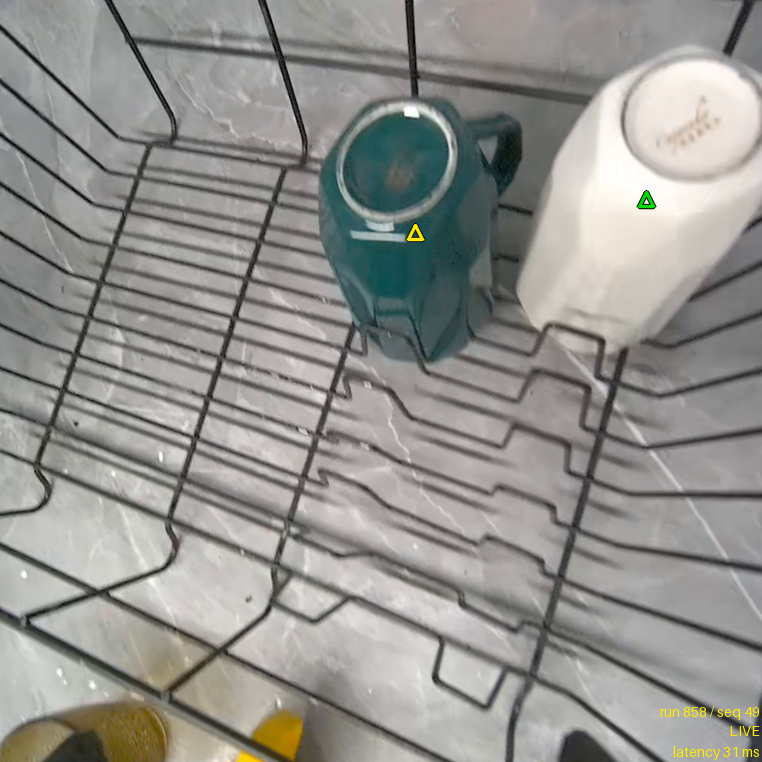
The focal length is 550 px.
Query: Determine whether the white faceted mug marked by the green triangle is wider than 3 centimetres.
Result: yes
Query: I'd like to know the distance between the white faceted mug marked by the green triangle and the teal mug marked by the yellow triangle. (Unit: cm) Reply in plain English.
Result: That's roughly 8.0 centimetres.
